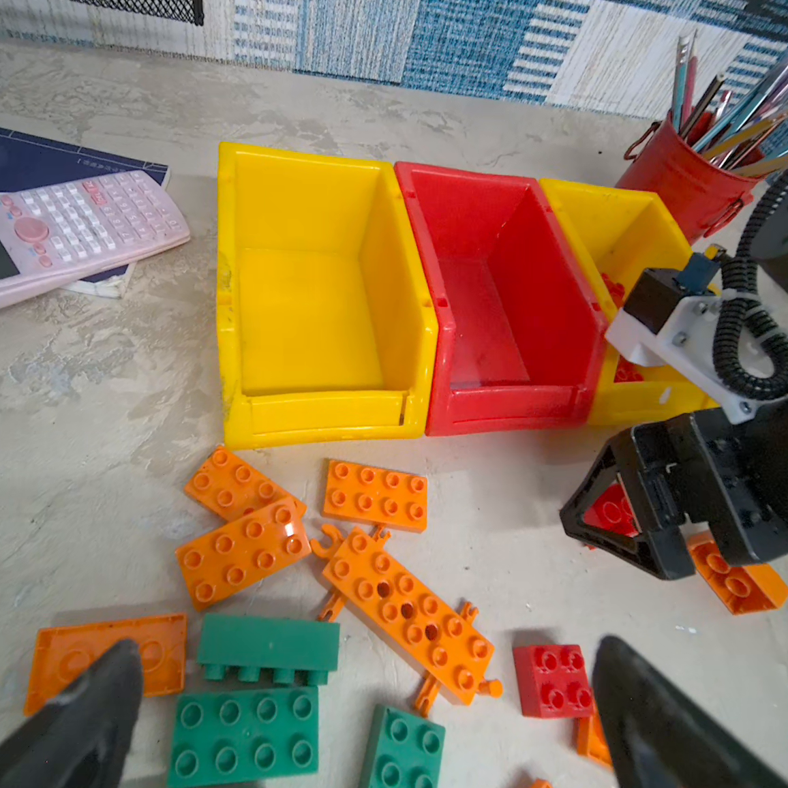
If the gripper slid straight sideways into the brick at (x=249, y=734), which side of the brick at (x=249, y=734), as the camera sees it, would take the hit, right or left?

right

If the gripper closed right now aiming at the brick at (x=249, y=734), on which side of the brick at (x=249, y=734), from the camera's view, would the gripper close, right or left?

right

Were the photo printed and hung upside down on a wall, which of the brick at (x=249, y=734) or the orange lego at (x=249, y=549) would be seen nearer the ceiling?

the brick

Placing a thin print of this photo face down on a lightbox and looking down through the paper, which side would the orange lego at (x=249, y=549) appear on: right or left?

right

